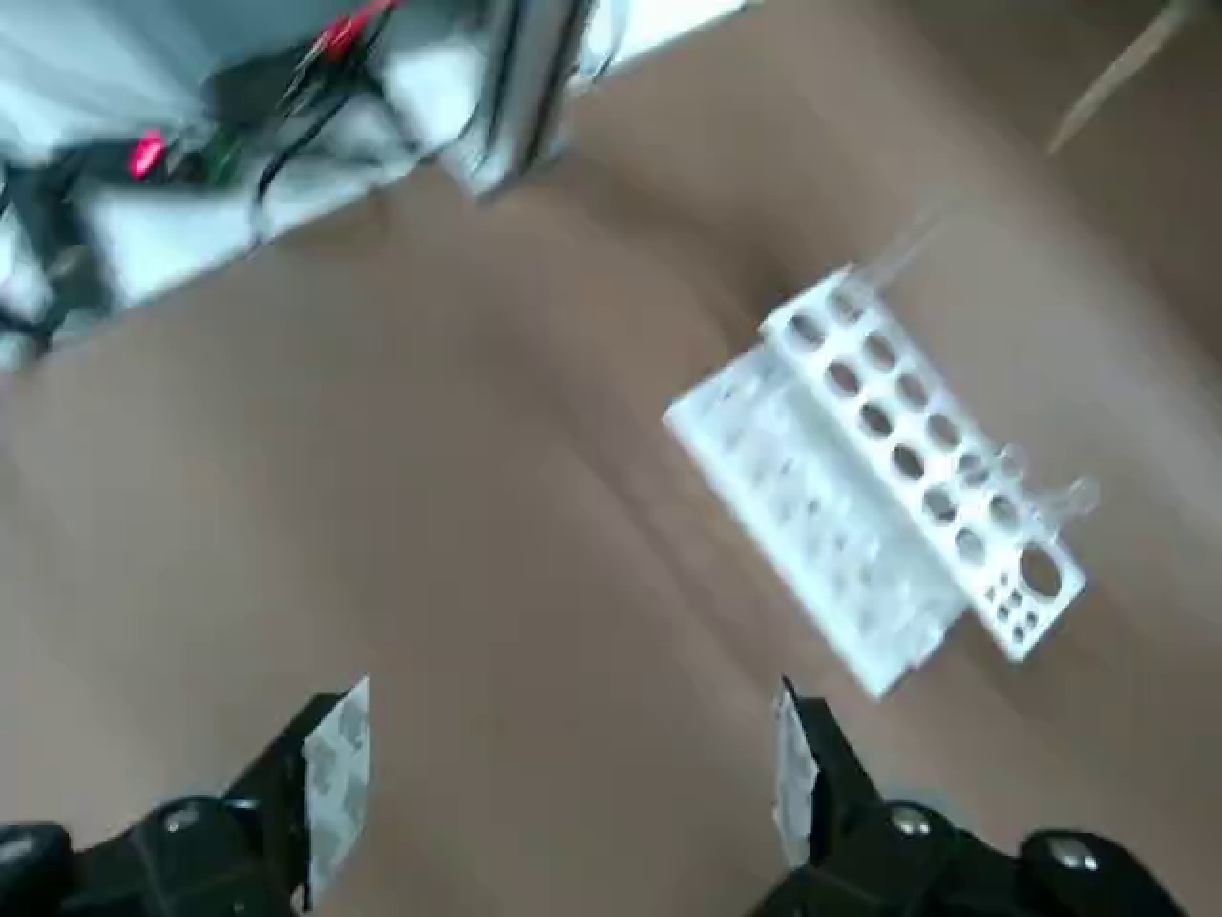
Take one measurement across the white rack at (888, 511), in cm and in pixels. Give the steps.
True size ≈ 27.3 cm
Edges: (757, 345), (1032, 645)
Apparent size = √((1032 - 757)² + (645 - 345)²) = 407 px
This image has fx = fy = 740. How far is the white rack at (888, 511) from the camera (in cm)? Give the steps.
Depth = focal length · true size / apparent size = 740 · 27.3 / 407 = 49.6 cm
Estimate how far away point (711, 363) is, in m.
0.496
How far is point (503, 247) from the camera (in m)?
0.479
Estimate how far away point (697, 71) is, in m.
0.575
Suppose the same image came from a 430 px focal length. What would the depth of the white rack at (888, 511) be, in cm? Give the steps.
Depth = focal length · true size / apparent size = 430 · 27.3 / 407 = 28.8 cm
